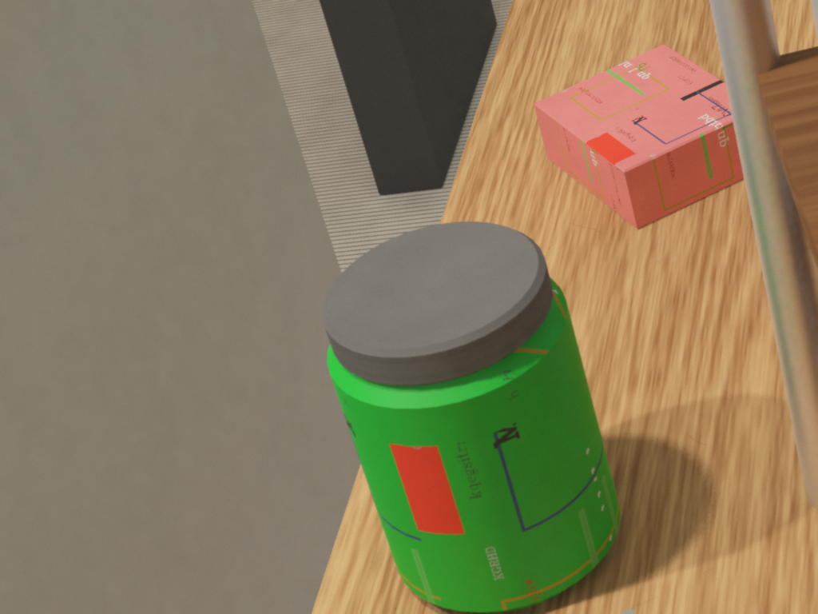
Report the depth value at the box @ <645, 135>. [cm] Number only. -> 88.8
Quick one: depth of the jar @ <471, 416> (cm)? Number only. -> 65.4
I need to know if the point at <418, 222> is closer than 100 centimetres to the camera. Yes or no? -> no
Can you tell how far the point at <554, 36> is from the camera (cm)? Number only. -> 105.6
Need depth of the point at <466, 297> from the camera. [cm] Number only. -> 66.2
